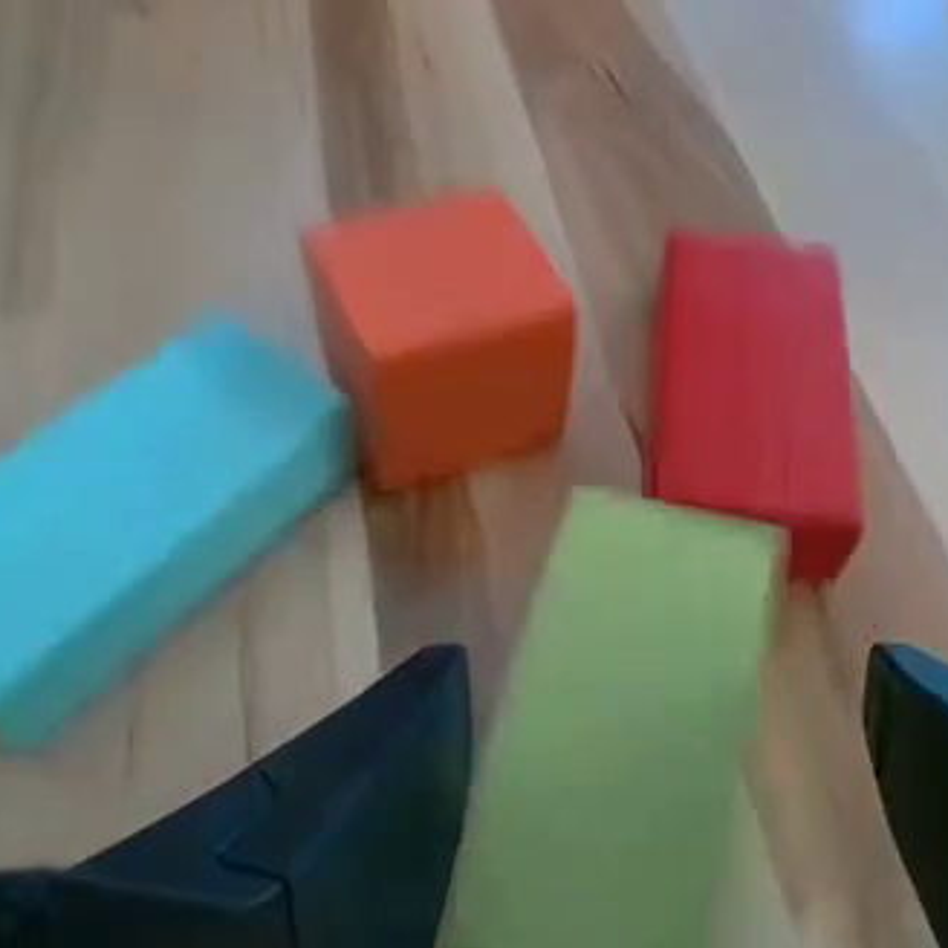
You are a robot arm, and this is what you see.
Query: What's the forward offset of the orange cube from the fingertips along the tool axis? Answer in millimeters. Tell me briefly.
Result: Roughly 30 millimetres ahead of the tips.
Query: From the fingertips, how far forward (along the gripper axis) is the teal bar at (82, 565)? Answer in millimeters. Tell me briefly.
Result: 10 millimetres from the fingertips.
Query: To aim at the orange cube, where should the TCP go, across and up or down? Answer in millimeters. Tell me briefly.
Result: Just 30 millimetres to the left and 36 millimetres up.
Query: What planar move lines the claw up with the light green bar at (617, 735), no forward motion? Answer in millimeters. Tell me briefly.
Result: 7 millimetres to the left and 5 millimetres down.
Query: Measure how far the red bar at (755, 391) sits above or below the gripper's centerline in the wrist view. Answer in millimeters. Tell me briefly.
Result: 24 millimetres up in the wrist view.
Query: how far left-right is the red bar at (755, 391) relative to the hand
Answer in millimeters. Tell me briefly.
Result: 14 millimetres to the right or so.
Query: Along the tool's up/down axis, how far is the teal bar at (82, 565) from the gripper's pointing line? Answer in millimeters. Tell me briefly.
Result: The teal bar at (82, 565) is 11 millimetres up.
